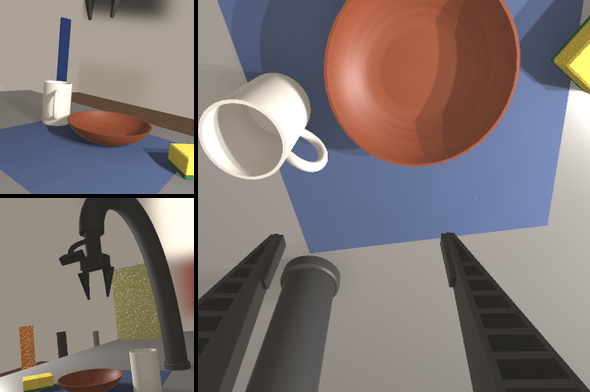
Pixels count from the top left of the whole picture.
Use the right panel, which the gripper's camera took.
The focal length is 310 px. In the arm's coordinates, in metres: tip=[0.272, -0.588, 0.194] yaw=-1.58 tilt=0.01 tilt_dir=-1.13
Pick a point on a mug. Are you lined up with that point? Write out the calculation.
Mug: at (253, 134)
Going straight down, the gripper lands at: (376, 87)
Gap right in the picture ~ -0.135 m
Gap up in the picture ~ -0.044 m
Picture right, in the arm's axes = (cos(yaw), sin(yaw)) = (cos(-1.58), sin(-1.58)) = (-0.009, -1.000)
Picture up, in the arm's axes = (-sin(yaw), cos(yaw)) = (1.000, -0.009)
Move = gap right * picture right + gap up * picture up = -0.135 * (-0.009, -1.000) + (-0.044) * (1.000, -0.009) = (-0.043, 0.135) m
New position = tip + move = (0.272, -0.588) + (-0.043, 0.135) = (0.229, -0.453) m
Distance to move = sqrt((-0.043)**2 + 0.135**2) = 0.142 m
Lined up (within 0.02 m)? 0.142 >= 0.02, so no
